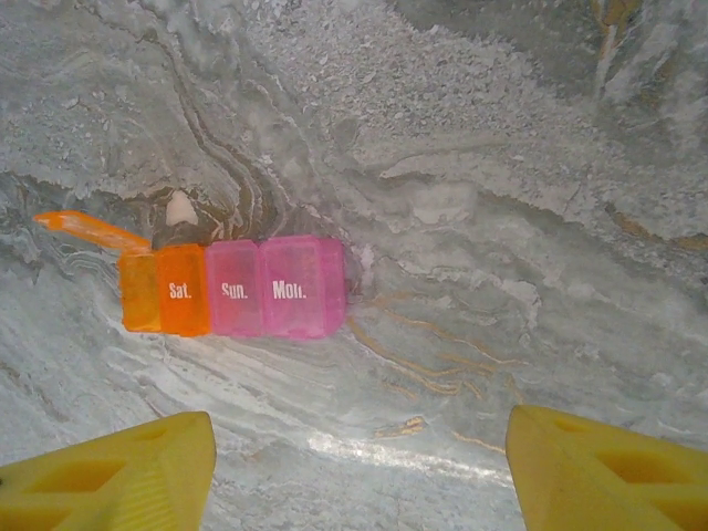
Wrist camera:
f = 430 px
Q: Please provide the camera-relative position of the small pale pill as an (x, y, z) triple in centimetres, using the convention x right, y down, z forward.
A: [-8.9, -3.0, 21.8]
